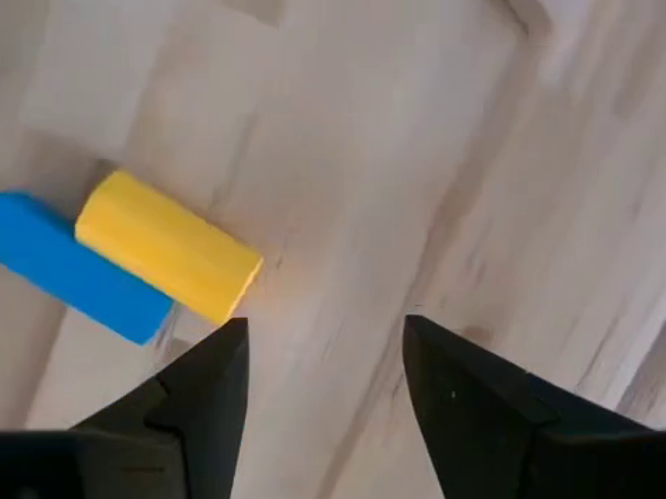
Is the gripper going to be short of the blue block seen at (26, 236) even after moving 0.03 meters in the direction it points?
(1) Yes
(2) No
1
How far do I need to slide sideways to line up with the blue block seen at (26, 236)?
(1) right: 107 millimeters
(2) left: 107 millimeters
2
